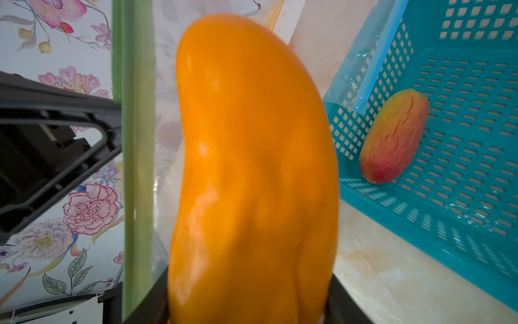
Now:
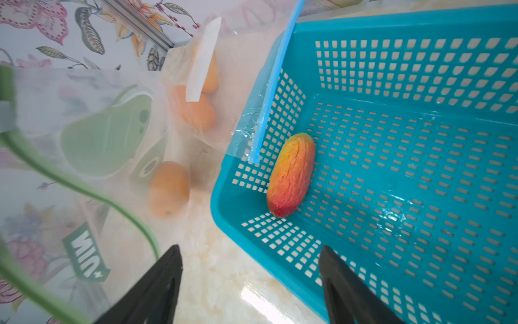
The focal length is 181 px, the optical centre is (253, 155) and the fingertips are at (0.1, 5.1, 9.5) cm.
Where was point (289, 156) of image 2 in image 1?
[397, 113]
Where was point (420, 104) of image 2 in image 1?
out of view
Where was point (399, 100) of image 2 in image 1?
out of view
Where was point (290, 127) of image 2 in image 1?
[390, 86]
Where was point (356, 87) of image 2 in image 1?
[502, 32]
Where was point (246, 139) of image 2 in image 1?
[350, 85]
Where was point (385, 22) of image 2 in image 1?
out of view
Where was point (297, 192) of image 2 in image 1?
[405, 155]
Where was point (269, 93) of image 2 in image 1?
[387, 35]
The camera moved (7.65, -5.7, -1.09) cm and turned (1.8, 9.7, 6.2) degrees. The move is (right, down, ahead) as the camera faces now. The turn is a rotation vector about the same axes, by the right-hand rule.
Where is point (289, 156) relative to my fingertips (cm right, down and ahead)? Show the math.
In image 1: (397, 113)
Lens distortion: small
With the camera's turn undone = (397, 113) rotated by (-1.8, -9.7, -6.2) degrees = (347, 111)
Disparity in x = 347 - 289 = 58 px
Pixels from centre = 347 - 253 = 94 px
Depth = (focal length × move right - pixels from centre × move ahead) / disparity = (181 × 7.65 - 94 × (-1.09)) / 58 = (1384.65 - (-102.46)) / 58 = 1487.11 / 58 = 25.6 cm
Right of the camera = (x - centre x) × depth / focal length = (289 - 253) × 25.6 / 181 = 5.1 cm
Down from the camera = (y - centre y) × depth / focal length = (156 - 155) × 25.6 / 181 = 0.1 cm
From the fingertips = (right, down, depth) - fingertips = (5.1, 0.1, 25.6) - (0.1, 5.1, 9.5) = (5.0, -5.0, 16.1) cm
Would the fingertips close on that exact spot? no
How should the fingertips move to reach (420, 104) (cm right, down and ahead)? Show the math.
In image 1: out of view, so can't triangulate
Depth ≈ 22.6 cm
Right of the camera ≈ 20.9 cm
Down from the camera ≈ -5.9 cm
From the fingertips = (right, down, depth) - fingertips = (20.9, -5.9, 22.6) - (0.1, 5.1, 9.5) = (20.8, -11.0, 13.1) cm
Would the fingertips close on that exact spot? no
